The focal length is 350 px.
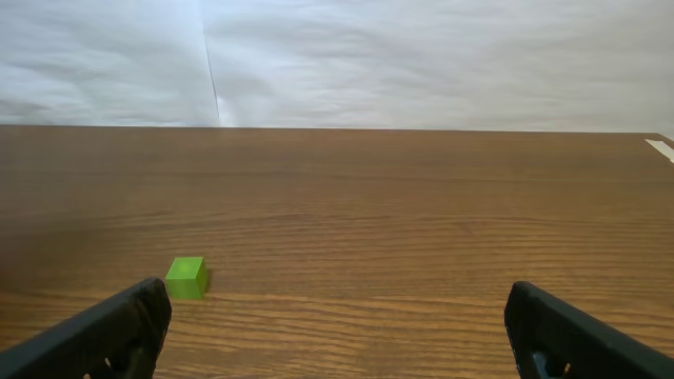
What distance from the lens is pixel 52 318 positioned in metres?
0.288

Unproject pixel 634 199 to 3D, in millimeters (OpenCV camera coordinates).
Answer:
(382, 8, 437)

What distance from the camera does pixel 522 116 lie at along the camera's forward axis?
0.598 metres

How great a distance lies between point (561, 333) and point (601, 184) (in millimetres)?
510

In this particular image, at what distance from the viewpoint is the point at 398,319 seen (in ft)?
0.948

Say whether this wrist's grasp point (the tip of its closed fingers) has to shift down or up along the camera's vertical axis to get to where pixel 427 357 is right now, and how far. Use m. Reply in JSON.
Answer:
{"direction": "down", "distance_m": 0.096}

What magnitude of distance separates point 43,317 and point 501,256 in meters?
0.425

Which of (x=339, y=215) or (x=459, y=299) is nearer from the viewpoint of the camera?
(x=459, y=299)

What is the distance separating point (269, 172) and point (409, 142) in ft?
0.776

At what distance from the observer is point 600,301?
305 millimetres

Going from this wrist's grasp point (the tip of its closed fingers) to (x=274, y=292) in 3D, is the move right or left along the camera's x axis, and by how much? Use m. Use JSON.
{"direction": "left", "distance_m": 0.058}

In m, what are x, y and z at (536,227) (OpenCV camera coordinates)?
(0.228, 0.040, 0.391)

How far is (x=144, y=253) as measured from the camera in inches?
13.98

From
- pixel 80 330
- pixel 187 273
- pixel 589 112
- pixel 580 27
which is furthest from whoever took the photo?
pixel 589 112

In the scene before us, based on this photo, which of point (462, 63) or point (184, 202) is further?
point (462, 63)

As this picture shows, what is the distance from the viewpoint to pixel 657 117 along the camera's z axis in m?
0.590

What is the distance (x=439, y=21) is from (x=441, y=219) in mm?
316

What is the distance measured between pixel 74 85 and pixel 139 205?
0.344 meters

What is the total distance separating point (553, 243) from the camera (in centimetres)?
36.9

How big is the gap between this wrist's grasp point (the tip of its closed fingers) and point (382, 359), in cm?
19.2

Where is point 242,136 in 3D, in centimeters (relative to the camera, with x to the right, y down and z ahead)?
(-16.3, -9.8, 59.3)

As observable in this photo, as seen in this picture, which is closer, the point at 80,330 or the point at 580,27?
the point at 80,330

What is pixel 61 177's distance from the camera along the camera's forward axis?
0.481 meters

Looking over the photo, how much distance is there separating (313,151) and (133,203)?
0.260 m

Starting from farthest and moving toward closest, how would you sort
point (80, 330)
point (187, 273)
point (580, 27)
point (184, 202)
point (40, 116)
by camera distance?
point (40, 116), point (580, 27), point (184, 202), point (187, 273), point (80, 330)

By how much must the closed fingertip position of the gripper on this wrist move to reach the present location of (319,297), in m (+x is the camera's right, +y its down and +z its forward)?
(-0.016, 0.064, 0.210)

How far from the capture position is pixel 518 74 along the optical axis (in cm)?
55.7
